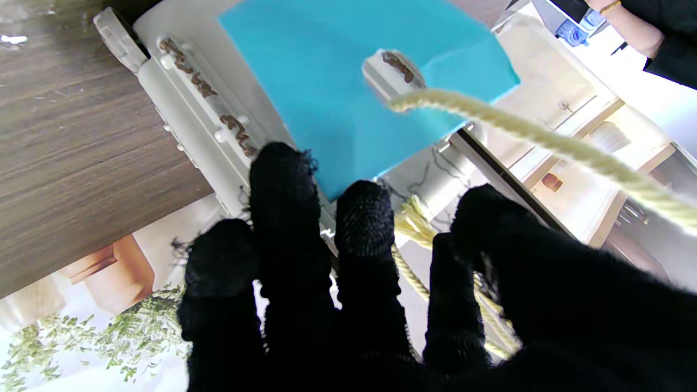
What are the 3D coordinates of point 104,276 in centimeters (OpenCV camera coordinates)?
(-39.6, 12.4, 48.3)

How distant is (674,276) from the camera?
0.630 meters

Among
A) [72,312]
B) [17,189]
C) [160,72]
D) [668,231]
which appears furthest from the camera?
[668,231]

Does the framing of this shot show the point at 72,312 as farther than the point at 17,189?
Yes

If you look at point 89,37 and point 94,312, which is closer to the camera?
point 89,37

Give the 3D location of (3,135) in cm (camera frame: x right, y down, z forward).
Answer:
(-32.1, -6.1, 27.2)

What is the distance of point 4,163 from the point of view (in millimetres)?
293

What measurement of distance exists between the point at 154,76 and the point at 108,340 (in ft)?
1.411

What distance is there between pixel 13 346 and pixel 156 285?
0.632 ft

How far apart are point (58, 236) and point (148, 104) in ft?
0.830

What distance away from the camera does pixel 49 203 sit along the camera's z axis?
1.220 feet

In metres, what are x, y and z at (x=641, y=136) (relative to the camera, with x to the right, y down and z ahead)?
(0.777, -0.170, 0.769)

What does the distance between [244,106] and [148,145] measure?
267 mm

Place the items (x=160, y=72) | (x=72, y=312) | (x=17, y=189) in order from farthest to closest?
(x=72, y=312)
(x=17, y=189)
(x=160, y=72)

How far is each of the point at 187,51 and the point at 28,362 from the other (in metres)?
0.510

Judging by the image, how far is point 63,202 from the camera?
1.266 feet

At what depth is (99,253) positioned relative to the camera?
19.51 inches

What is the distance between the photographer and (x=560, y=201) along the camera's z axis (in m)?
0.645

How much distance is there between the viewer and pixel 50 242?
1.376 feet

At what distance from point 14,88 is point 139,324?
14.37 inches

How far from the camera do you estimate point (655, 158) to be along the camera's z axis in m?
0.752

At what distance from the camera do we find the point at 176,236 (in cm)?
53.4

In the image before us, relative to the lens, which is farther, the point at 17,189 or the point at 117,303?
the point at 117,303
